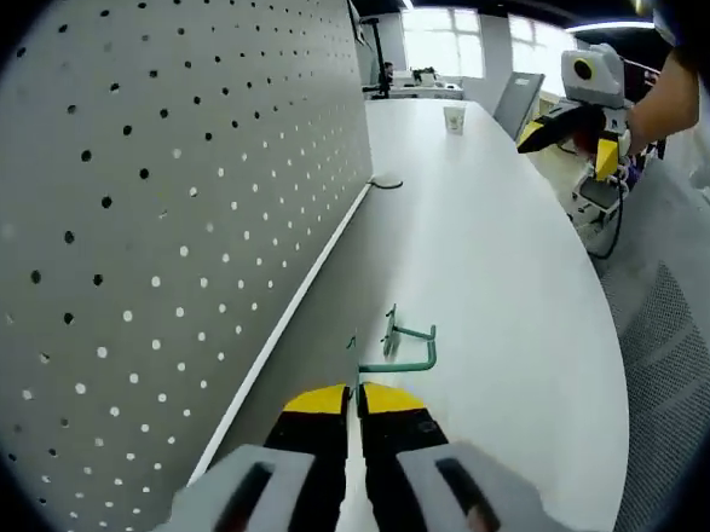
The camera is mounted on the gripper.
Input: Looking at this photo, what's the depth of the pegboard mounting plate at column 178, row 212? Answer in a sentence.
Output: From the viewpoint of this photo, the pegboard mounting plate at column 178, row 212 is 4.6 inches away.
Input: Tell me how far into the scene the spot at column 538, row 415 sits, measured from the camera. Answer in a sentence.
Output: In this image, the depth of the spot at column 538, row 415 is roughly 5.3 inches.
Input: Depth comparison between the white table at column 503, row 285 and the spot at column 494, row 420: which is farther? Answer in a sentence.
Output: In this photo, of the white table at column 503, row 285 and the spot at column 494, row 420, the more distant one is the white table at column 503, row 285.
Input: As seen in the photo, which lies farther from the camera: the spot at column 423, row 191 or the spot at column 345, row 382? Answer in a sentence.
Output: Of the spot at column 423, row 191 and the spot at column 345, row 382, the more remote from the camera is the spot at column 423, row 191.
Input: Is the distance from the camera to the spot at column 311, row 380 greater than the distance to the spot at column 151, row 225?
Output: Yes.
Input: I'd like the distance from the camera to the spot at column 253, row 422. Answer in a sentence.
Output: Relative to the camera, the spot at column 253, row 422 sits at a depth of 6.6 inches.
Input: What's the distance between the white table at column 503, row 285 and the pegboard mounting plate at column 178, row 212? Answer in a sentence.
Output: The segment joining the white table at column 503, row 285 and the pegboard mounting plate at column 178, row 212 has a length of 11.3 inches.
